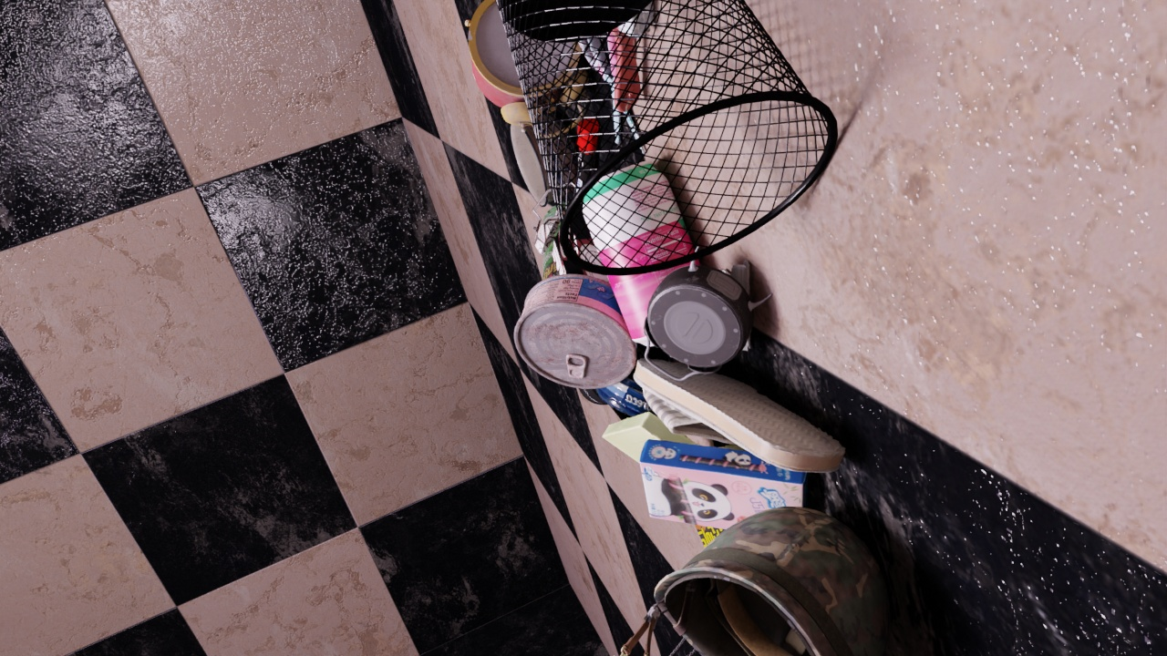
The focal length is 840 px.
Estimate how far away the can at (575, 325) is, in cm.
88.0
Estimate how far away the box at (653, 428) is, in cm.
90.8
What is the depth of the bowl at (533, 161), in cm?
107.0
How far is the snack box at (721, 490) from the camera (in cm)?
79.9
